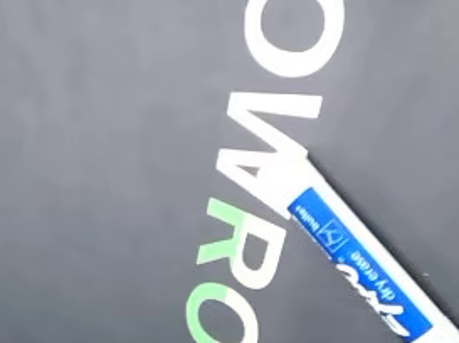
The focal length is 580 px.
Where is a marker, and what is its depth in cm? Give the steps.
Location: (298, 192)
Edges: (373, 310), (410, 277)
Size in the image = √((410 − 373)² + (310 − 277)²) = 50 px
Physical size ≈ 1.7 cm
Distance = focal length × physical size ÷ size in the image = 580 × 1.7 ÷ 50 = 19.7 cm
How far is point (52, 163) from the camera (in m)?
0.310
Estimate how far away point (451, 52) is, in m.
0.189
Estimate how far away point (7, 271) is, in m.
0.357
